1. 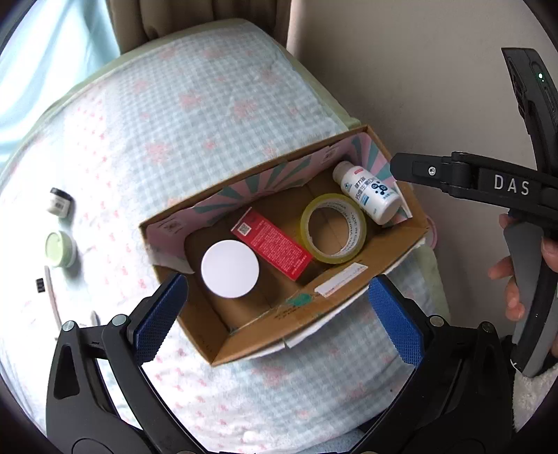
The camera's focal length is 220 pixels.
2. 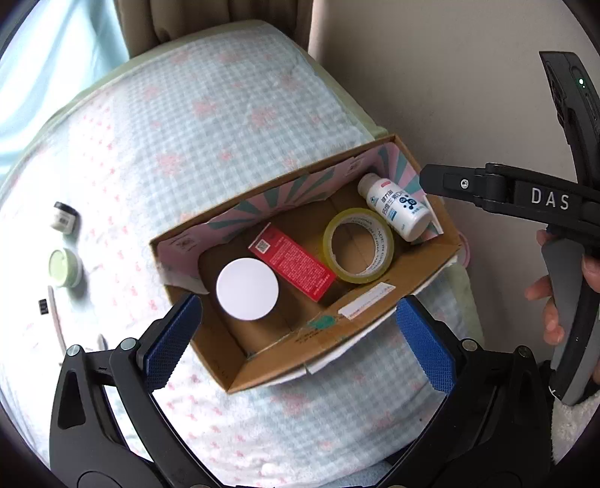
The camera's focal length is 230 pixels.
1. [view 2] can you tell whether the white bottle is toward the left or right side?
right
